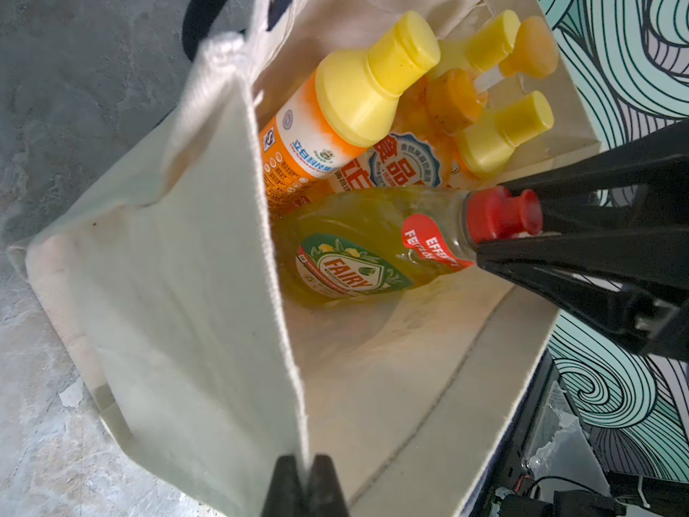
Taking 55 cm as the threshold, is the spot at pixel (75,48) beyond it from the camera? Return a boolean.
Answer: False
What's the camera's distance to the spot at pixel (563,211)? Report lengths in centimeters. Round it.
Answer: ~19 cm
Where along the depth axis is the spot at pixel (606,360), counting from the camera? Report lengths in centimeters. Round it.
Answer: ~68 cm
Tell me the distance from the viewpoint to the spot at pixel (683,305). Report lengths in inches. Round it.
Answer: ~6 in
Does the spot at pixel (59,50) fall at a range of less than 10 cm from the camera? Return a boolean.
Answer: False
